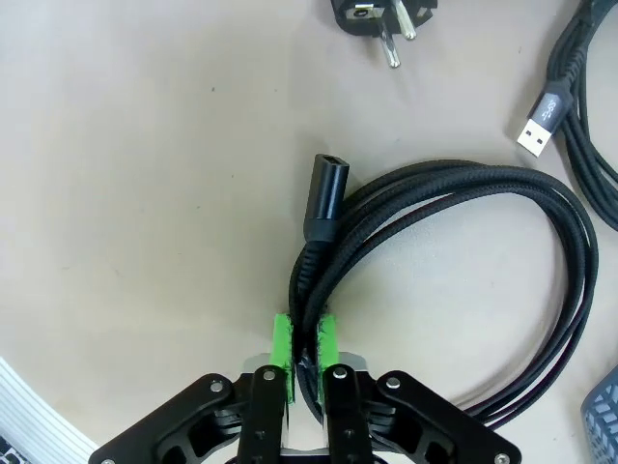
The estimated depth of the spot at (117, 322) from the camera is 162 mm.
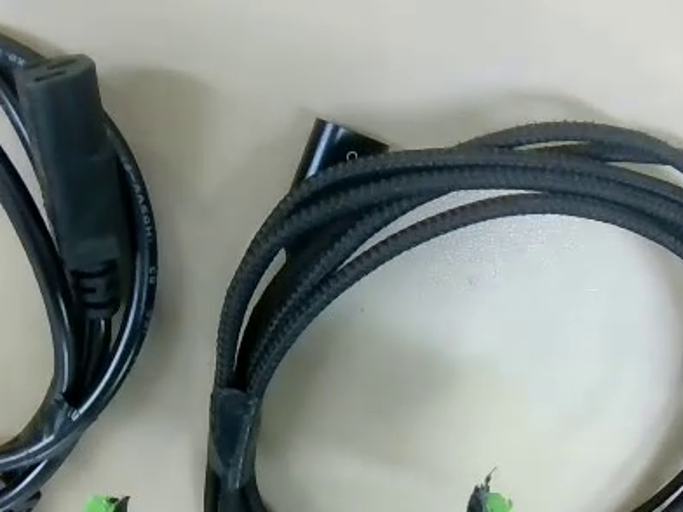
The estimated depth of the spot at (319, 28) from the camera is 141 mm.
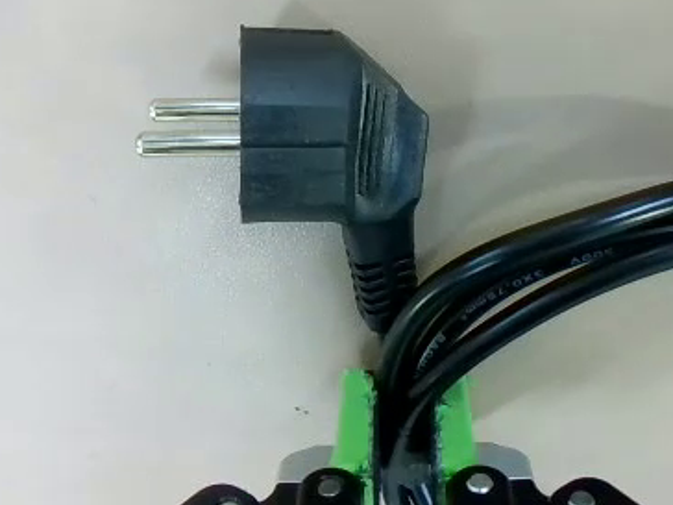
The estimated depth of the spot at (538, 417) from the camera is 162 mm.
